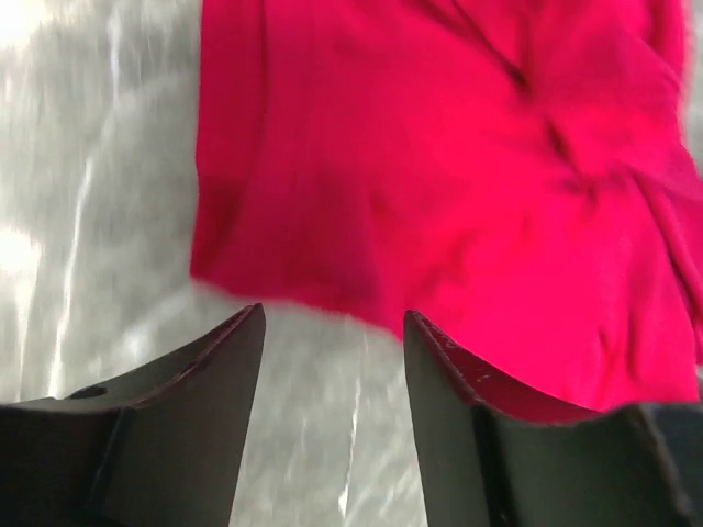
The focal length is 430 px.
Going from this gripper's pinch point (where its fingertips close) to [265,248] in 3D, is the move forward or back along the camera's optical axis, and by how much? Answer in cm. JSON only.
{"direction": "forward", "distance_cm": 3.7}

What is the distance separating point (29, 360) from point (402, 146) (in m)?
0.18

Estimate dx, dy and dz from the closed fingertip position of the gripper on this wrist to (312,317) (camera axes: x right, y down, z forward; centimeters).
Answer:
(-1.3, 0.8, 6.6)

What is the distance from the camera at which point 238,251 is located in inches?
7.13

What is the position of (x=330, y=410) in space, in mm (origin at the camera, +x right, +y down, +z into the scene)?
(-11, 83, 246)

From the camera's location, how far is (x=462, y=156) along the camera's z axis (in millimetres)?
214

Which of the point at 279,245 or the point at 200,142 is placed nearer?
the point at 200,142

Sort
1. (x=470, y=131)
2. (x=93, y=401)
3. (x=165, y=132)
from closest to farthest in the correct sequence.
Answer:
(x=93, y=401), (x=165, y=132), (x=470, y=131)

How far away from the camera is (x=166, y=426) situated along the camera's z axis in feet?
0.24

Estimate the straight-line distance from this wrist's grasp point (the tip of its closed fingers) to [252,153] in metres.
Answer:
0.07

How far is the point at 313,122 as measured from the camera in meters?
0.18

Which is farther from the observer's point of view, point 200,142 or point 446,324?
point 446,324

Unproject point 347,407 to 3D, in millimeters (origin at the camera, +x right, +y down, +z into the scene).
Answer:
(-1, 83, 252)

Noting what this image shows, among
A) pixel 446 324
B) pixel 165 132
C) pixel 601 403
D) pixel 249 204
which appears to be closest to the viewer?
pixel 165 132

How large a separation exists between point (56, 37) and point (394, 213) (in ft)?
0.47

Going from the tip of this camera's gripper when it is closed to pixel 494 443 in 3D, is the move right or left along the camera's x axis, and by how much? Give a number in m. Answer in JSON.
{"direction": "right", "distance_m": 0.025}

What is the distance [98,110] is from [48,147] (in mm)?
20

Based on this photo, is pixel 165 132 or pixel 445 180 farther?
pixel 445 180

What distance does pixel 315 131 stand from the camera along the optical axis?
17.8 cm

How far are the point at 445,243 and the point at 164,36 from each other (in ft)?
0.51

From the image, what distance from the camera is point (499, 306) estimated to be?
0.26 meters

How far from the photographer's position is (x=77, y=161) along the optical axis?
0.14 m

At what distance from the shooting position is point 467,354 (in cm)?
10.2

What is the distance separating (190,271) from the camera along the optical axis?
177mm

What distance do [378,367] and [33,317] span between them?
16.8 cm

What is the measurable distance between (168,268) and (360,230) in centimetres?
8.5

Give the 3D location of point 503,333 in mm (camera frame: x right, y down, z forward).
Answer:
(97, 42, 272)
